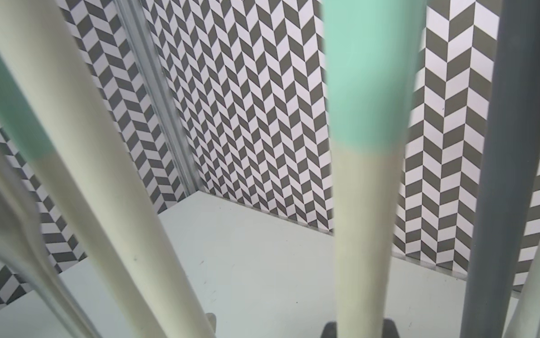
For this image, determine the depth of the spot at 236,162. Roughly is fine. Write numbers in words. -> six hundred thirty-four millimetres
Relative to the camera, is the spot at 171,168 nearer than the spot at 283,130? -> no
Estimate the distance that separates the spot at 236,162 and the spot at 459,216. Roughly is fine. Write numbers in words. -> four hundred twenty-one millimetres
